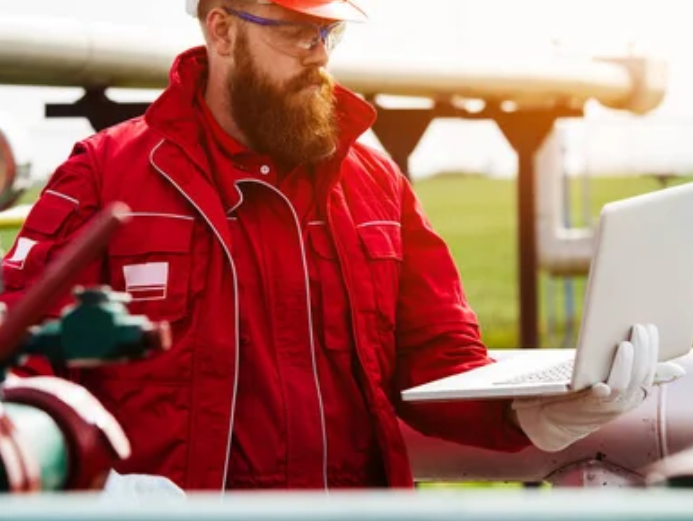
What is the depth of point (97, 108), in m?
3.63
